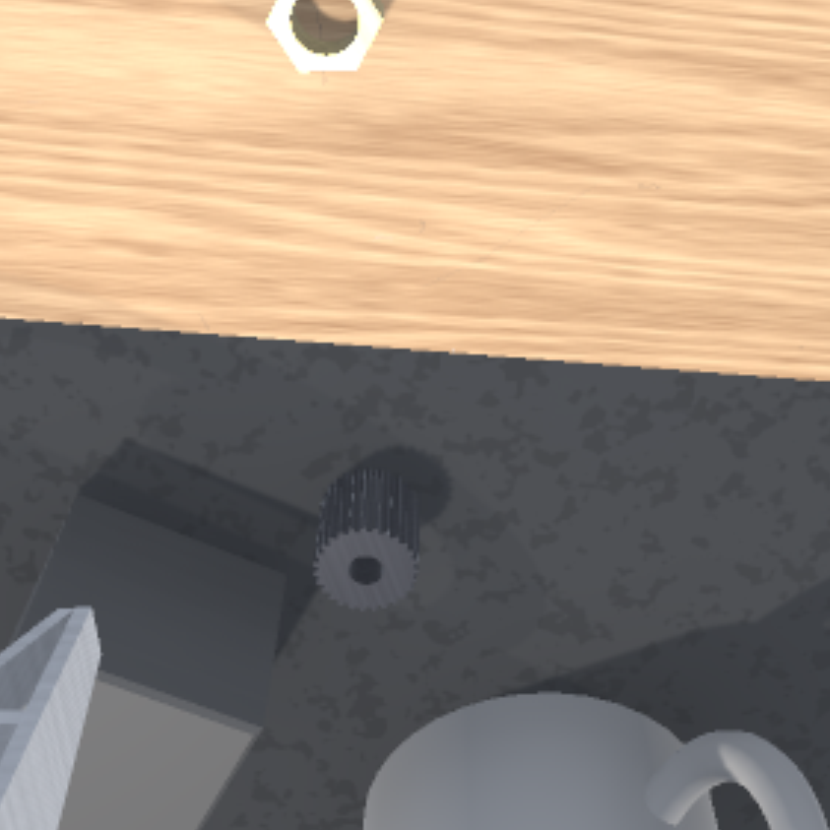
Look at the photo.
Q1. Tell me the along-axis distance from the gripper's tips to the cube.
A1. ~0.079 m

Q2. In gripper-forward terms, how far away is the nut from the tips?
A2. ~0.116 m

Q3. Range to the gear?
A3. ~0.238 m

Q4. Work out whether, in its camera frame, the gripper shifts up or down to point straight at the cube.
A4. Down

